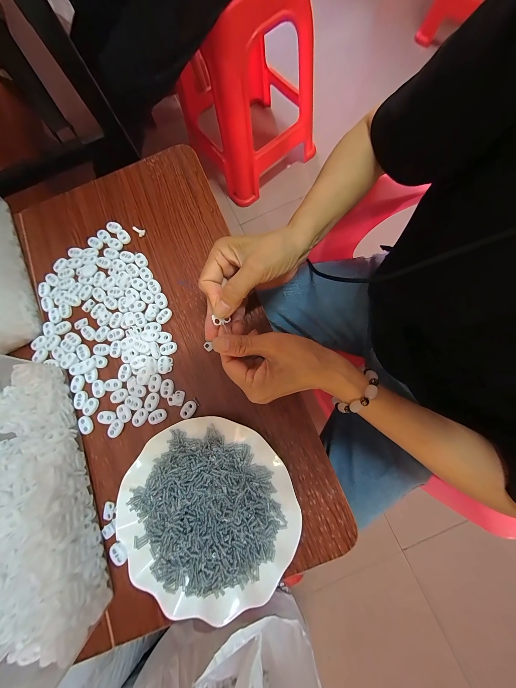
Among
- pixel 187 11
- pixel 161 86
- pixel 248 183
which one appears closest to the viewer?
pixel 187 11

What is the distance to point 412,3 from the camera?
113.3 cm

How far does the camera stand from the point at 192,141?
84.7 centimetres

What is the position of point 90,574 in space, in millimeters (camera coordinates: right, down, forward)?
(-173, 237, 244)

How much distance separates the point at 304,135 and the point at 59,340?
3.205 feet

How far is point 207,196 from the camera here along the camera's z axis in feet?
1.134

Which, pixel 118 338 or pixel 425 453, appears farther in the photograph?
pixel 118 338

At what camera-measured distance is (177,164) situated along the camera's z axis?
36.2 cm

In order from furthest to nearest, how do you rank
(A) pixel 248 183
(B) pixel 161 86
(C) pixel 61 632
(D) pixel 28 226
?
1. (A) pixel 248 183
2. (B) pixel 161 86
3. (D) pixel 28 226
4. (C) pixel 61 632

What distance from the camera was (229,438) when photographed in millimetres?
264

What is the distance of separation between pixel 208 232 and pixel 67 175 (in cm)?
34.8

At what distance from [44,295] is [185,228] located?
0.219 m

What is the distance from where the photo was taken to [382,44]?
1216 millimetres

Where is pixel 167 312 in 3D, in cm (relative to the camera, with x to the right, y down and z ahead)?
(-12.0, -4.2, 31.3)

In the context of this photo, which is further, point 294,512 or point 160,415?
point 160,415

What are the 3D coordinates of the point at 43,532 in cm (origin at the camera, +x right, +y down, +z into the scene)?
(-20.5, 17.9, 22.6)

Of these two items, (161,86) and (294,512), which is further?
(161,86)

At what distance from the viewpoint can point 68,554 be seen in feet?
0.749

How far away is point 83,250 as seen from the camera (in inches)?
13.24

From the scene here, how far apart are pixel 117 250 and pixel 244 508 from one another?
0.368m

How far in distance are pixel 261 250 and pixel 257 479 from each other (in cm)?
23.8

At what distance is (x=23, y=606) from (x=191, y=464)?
0.198m

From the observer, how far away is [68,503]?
9.78 inches
